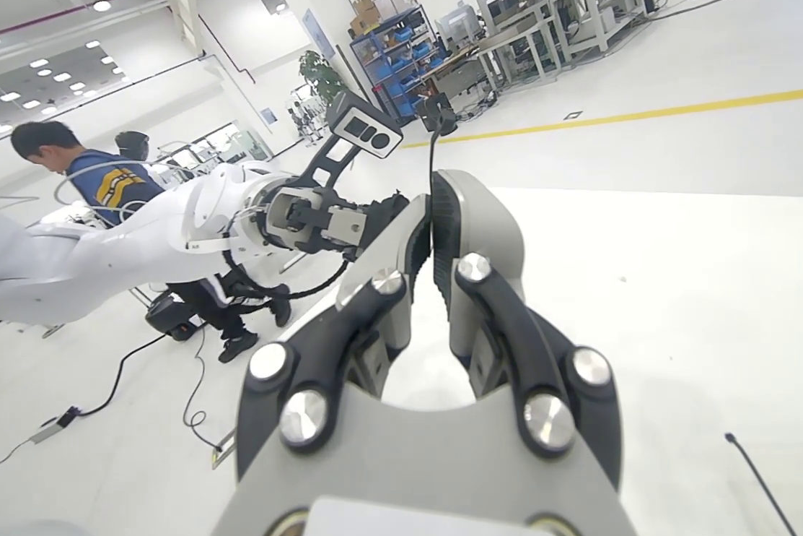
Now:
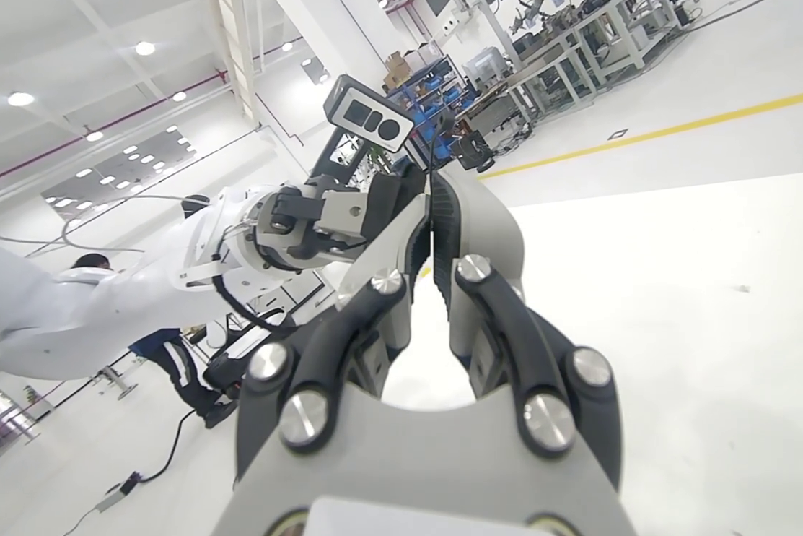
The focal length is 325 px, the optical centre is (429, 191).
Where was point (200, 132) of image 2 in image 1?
[129, 52]
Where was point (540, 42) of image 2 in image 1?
[515, 7]
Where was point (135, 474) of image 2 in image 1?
[73, 409]
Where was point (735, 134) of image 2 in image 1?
[668, 130]
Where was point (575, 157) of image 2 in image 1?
[533, 132]
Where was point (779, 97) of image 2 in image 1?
[710, 101]
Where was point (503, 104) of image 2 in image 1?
[471, 68]
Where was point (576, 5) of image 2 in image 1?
out of view
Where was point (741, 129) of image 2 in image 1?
[674, 126]
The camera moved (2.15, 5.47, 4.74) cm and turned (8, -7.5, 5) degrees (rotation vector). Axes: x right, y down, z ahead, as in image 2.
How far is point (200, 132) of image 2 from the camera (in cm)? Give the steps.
Match in image 1: (129, 52)
Lens distortion: small
Without the rotation = (129, 52) rotated by (-8, 7.5, -5) degrees = (202, 135)
Disparity in y = 135 - 132 = 3 px, too small to triangulate
Depth: about 637.6 cm
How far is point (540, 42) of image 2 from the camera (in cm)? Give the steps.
Match in image 1: (515, 7)
Lens distortion: small
Without the rotation = (515, 7) rotated by (-8, 7.5, -5) degrees = (540, 49)
Disparity in y = 49 - 42 = 7 px, too small to triangulate
Depth: about 379.5 cm
